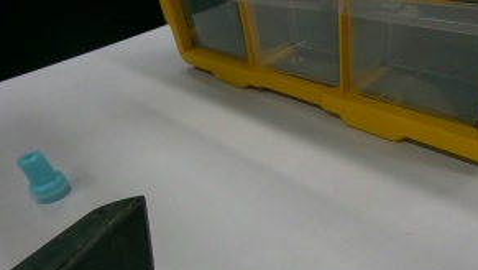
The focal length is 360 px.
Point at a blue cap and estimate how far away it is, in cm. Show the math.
Pixel: (51, 188)
Opposite edges: (30, 188), (52, 166)
Size in pixels = sqrt((52 - 30)^2 + (188 - 166)^2) = 31 px
Physical size: about 2.3 cm
Distance = focal length * physical size / size in pixels = 360 * 2.3 / 31 = 26.7 cm
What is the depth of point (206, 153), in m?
0.305
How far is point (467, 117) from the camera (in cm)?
24.8
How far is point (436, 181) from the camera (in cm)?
24.6
